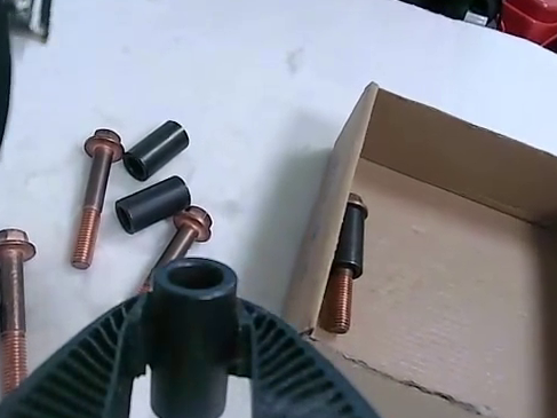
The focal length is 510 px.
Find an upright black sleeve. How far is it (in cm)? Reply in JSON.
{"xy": [193, 299], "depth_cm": 11.6}
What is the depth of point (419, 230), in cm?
29.0
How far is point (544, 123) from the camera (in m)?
0.373
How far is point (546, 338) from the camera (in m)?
0.268
